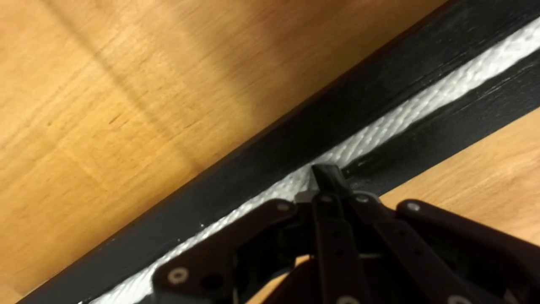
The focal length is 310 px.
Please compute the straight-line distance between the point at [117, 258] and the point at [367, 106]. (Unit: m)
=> 0.180 m
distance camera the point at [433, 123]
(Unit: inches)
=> 6.3 in
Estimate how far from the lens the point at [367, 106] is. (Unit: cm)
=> 15.7 cm
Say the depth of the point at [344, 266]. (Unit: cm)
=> 8.1 cm
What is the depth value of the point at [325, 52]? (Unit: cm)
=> 19.8 cm
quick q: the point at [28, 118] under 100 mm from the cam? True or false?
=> false
